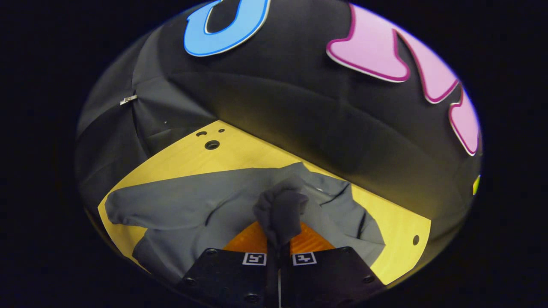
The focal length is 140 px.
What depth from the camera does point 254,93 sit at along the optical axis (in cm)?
29.6

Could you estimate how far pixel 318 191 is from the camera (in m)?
0.345

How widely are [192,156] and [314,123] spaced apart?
0.406 m

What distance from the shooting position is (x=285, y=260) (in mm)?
64

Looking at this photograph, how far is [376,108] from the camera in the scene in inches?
6.57

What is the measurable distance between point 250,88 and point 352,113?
0.231 meters

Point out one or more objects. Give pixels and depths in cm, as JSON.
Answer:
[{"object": "dark grey polo shirt", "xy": [201, 205], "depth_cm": 27.7}]

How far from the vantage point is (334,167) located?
0.369m

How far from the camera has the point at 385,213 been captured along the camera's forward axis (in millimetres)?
293

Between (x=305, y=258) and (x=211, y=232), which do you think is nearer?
(x=305, y=258)

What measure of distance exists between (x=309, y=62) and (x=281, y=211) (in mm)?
241

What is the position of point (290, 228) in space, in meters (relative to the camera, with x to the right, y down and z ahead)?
(0.013, 0.068, 0.102)

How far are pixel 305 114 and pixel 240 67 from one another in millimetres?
187

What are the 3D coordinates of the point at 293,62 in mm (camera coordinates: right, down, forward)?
(31, -183, 180)

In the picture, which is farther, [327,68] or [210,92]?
[210,92]

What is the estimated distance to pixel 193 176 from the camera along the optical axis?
1.161 feet

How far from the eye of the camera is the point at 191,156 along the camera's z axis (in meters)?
0.418
